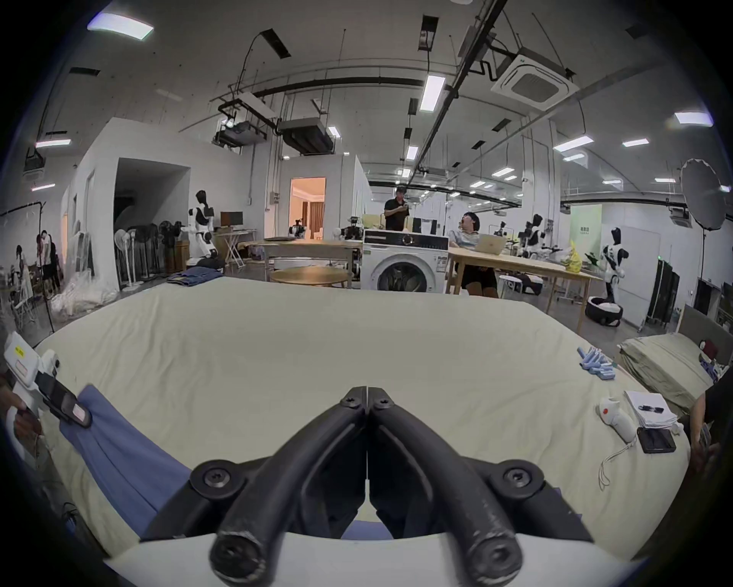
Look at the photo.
How far back from the lens is the spot at (416, 306)? 0.82 m.
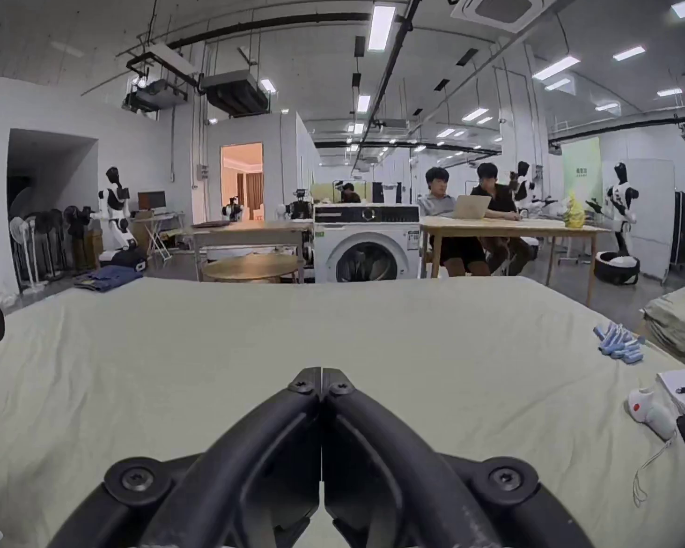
How far back from the lens is the spot at (543, 206)? 3.28 m.
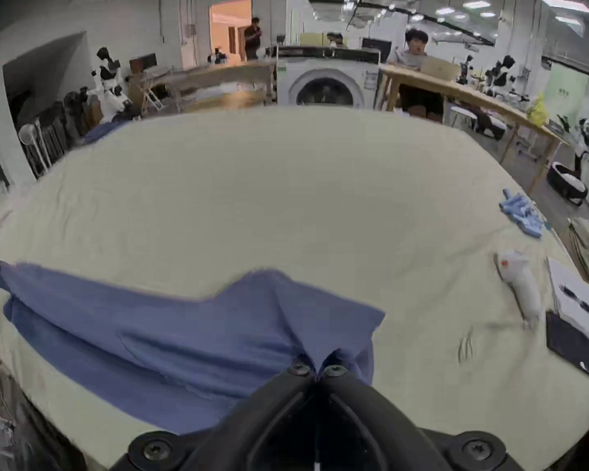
How far back from the lens is the spot at (171, 208)? 0.38 m.
